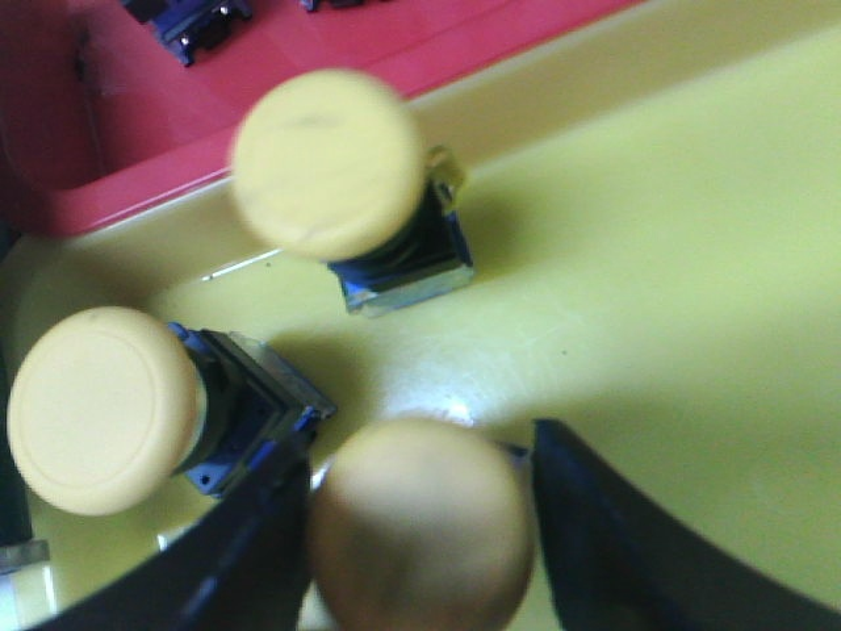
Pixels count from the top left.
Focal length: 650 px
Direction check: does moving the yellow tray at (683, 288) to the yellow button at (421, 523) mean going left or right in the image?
left
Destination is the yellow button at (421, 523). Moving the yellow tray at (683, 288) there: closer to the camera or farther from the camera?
closer
